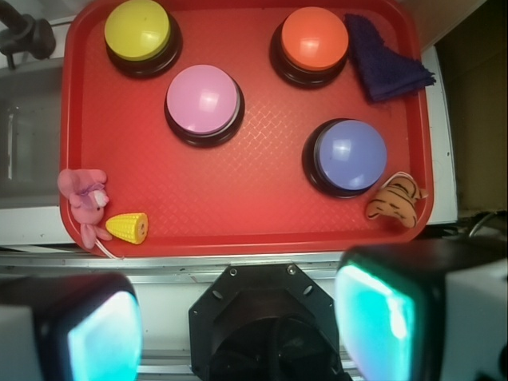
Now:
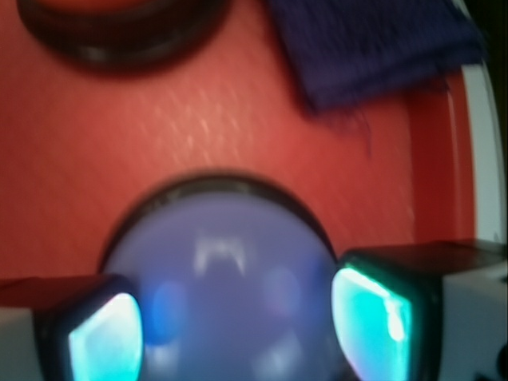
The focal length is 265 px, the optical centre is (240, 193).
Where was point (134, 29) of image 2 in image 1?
[321, 76]
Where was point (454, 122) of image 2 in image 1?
[421, 105]
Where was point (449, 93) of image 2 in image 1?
[419, 96]
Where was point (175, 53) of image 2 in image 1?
[326, 82]
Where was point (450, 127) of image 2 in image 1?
[419, 107]
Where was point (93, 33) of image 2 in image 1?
[309, 76]
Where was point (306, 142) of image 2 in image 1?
[368, 112]
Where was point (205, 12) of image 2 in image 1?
[338, 70]
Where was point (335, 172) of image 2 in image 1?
[378, 123]
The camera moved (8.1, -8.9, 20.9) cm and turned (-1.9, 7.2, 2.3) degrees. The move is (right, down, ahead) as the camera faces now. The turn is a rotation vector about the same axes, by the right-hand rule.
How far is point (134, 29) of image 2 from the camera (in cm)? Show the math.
Same point in image 1: (321, 76)
Lens distortion: too large to triangulate
Estimated depth: about 7.9 cm
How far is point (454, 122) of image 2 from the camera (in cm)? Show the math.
Same point in image 1: (421, 105)
Lens distortion: too large to triangulate
Estimated depth: about 9.5 cm
